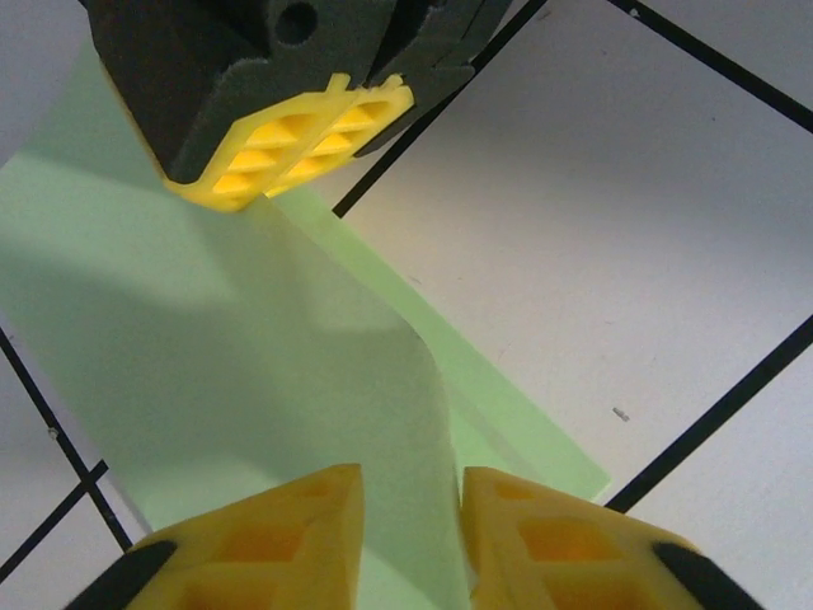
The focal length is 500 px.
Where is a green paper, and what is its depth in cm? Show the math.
Pixel: (235, 355)
Opposite edges: (128, 494), (365, 246)
Apparent size = √((365 − 128)² + (494 − 246)²) = 343 px
True size ≈ 10.1 cm
Distance = focal length × true size / apparent size = 500 × 10.1 / 343 = 14.7 cm
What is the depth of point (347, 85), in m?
0.078
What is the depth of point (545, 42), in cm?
13.0
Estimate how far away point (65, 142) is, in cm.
17.4
